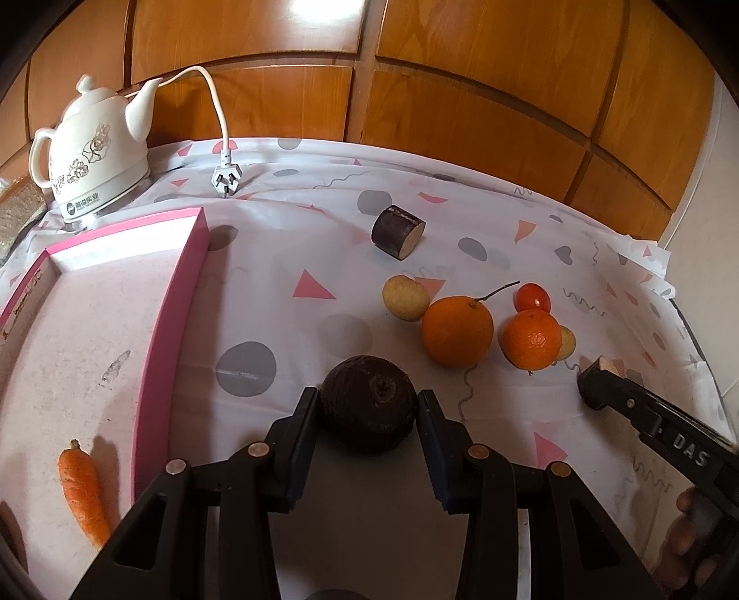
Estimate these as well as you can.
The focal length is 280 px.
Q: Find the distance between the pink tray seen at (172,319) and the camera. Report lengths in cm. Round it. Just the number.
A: 11
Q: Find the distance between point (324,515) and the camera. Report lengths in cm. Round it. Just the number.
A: 9
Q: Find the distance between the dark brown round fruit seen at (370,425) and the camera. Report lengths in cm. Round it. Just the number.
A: 10
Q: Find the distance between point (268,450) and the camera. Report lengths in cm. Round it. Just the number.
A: 8
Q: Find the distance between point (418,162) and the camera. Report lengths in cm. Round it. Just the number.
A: 33
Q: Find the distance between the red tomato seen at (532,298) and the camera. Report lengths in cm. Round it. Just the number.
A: 18
